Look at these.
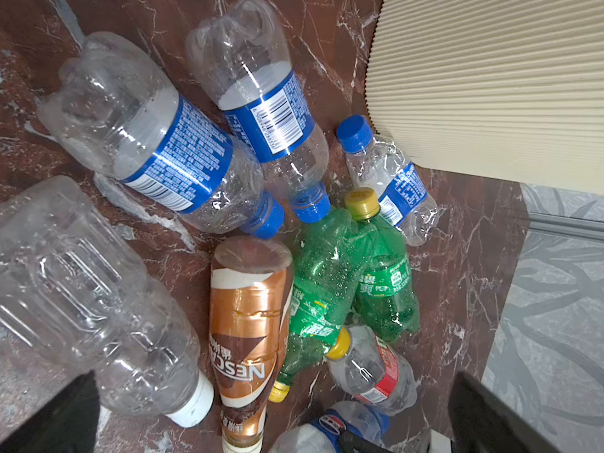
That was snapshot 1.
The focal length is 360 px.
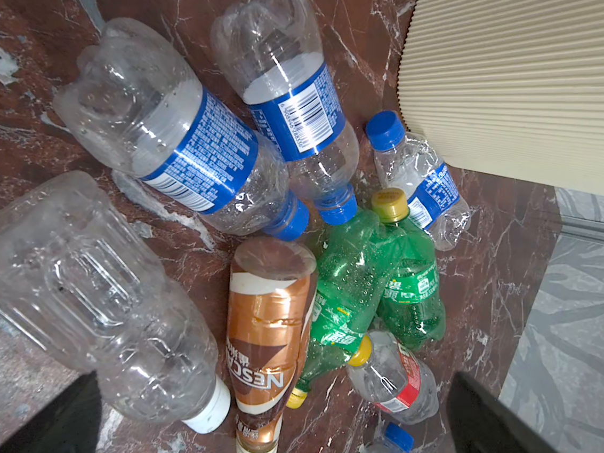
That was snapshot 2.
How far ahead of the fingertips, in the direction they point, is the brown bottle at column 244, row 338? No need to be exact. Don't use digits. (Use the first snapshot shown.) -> one hundred ten millimetres
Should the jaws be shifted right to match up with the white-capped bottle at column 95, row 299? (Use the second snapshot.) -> no
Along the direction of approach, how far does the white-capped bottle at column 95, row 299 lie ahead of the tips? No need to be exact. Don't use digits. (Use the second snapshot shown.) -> fifty-six millimetres
